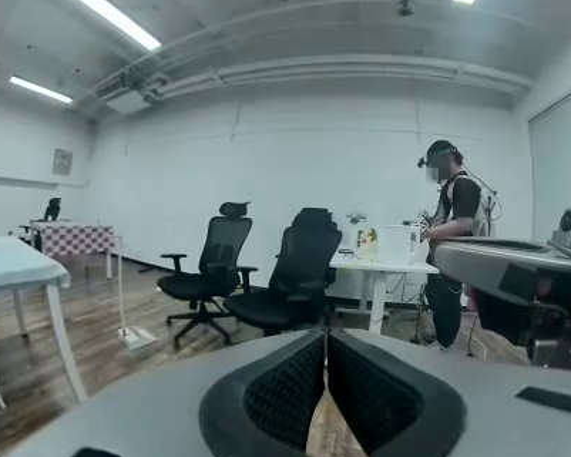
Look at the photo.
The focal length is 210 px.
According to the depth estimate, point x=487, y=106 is 1.75 metres from the camera.
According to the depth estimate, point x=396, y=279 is 2.25 metres from the camera.
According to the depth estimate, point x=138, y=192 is 3.62 metres from the camera.
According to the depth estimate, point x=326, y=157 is 2.52 metres from the camera.
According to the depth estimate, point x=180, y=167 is 3.30 metres from the camera.
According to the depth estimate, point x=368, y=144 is 2.34 metres from the camera.
